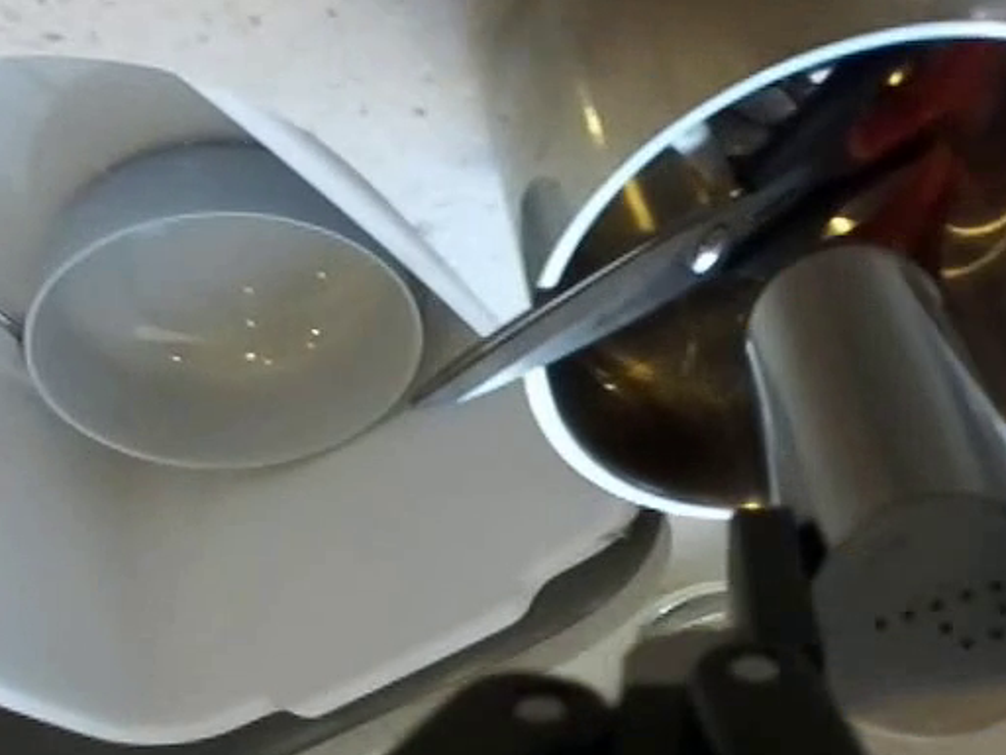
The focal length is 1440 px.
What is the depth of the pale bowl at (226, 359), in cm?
69.8
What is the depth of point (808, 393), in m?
0.18
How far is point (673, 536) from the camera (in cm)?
63.2
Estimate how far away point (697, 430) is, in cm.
41.6
